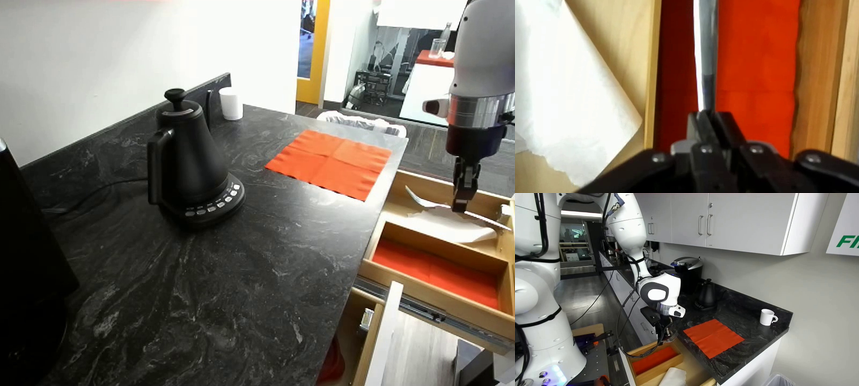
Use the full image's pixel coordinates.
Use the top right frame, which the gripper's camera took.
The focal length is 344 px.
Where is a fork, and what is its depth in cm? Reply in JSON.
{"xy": [705, 19], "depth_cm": 16.8}
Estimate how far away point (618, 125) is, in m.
0.329
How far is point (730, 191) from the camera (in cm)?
9.6
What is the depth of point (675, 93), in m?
0.331
